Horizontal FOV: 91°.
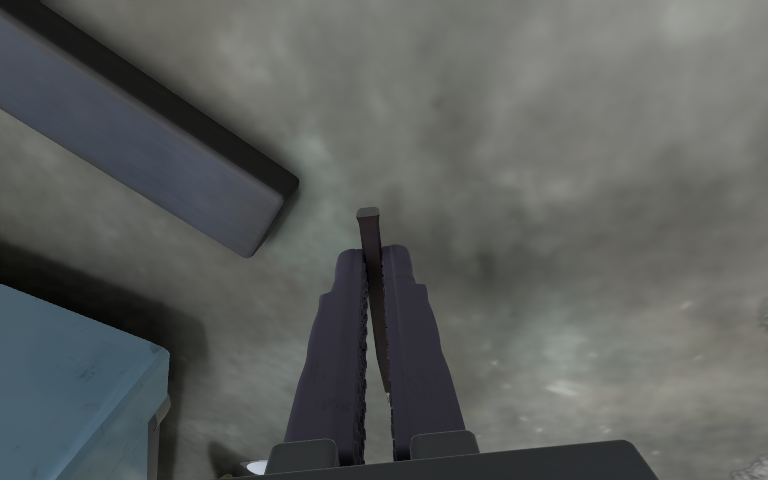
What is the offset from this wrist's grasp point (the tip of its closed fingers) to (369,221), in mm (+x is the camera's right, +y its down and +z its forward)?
(-2, -18, -16)

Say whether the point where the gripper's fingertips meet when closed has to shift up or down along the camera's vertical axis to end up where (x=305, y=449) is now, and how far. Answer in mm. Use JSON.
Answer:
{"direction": "down", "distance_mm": 28}

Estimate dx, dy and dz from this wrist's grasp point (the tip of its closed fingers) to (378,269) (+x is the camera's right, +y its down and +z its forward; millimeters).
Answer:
(2, 2, -8)

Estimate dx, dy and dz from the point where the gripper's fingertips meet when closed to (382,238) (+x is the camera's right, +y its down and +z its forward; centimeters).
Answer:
(0.3, -1.2, 6.9)

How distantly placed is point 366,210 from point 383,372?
80 mm

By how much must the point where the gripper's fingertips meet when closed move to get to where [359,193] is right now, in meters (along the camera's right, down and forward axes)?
(-0.010, -0.038, 0.054)

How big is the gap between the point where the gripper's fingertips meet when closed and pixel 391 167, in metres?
0.066

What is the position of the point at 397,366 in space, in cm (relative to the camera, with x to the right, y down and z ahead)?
(0.3, 3.1, 9.3)

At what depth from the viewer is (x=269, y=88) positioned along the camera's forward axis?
0.648 ft

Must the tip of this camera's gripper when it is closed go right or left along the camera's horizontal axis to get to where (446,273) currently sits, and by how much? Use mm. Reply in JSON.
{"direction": "right", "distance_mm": 44}

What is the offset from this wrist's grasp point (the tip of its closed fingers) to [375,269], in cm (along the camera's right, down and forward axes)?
(0.1, 0.2, -0.8)

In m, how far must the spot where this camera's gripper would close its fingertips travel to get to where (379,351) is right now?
0.041

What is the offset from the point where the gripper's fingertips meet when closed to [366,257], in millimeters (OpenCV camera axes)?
(-3, -3, -10)

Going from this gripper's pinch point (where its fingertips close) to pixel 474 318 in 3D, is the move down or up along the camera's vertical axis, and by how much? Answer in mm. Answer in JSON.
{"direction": "down", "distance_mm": 43}

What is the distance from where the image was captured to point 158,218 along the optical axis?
259 mm

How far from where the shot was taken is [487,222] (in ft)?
0.716

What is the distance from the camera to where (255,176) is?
199mm

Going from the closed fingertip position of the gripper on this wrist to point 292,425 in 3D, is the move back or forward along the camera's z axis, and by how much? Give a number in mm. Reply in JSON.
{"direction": "back", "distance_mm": 89}
